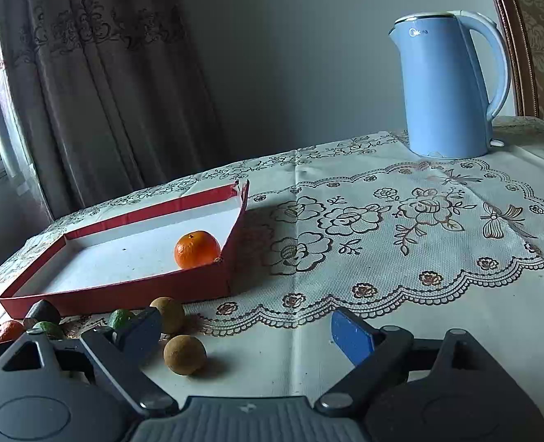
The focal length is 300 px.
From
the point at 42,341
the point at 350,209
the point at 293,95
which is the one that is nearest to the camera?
the point at 42,341

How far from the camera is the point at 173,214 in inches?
16.39

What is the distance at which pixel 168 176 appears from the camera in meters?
1.113

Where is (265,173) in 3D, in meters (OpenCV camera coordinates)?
(-0.011, -0.085, 0.551)

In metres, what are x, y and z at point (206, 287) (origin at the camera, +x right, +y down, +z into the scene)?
(-0.052, 0.054, 0.241)

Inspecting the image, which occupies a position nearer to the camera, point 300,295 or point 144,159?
point 300,295

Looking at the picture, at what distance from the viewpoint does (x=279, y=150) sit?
1299 mm

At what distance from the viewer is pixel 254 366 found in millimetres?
174

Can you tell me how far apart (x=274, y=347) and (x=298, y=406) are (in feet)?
0.451

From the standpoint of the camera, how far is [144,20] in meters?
1.031

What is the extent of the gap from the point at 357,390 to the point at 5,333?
32.2 centimetres

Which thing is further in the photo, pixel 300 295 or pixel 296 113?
pixel 296 113

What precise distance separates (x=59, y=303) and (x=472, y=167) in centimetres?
54.3

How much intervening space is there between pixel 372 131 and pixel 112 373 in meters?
1.143

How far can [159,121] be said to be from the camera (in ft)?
3.781

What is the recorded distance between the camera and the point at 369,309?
196 millimetres

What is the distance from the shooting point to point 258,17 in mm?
1048

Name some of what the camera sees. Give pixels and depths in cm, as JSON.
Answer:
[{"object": "small brown fruit", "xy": [184, 355], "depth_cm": 17.0}]
